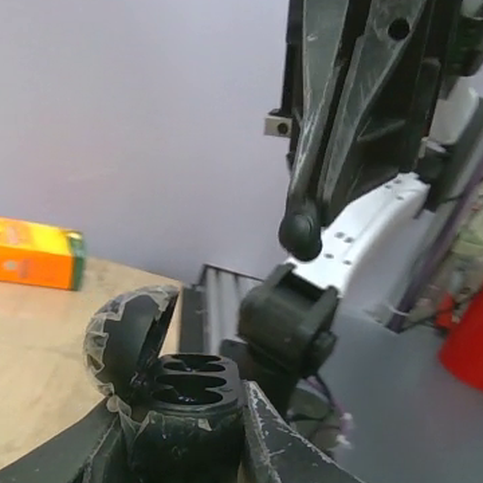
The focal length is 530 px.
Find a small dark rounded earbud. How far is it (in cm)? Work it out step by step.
Position in the image: (299, 231)
Opposite edges: (299, 203), (299, 260)
Size in pixels = 260 - 203 = 57 px
Physical size ≈ 2.1 cm
Depth = focal length * physical size / size in pixels = 530 * 2.1 / 57 = 19.5 cm
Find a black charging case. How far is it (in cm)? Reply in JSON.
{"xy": [180, 409], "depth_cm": 10.8}
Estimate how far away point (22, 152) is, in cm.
69.1
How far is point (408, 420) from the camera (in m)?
0.61
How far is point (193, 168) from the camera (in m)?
0.71
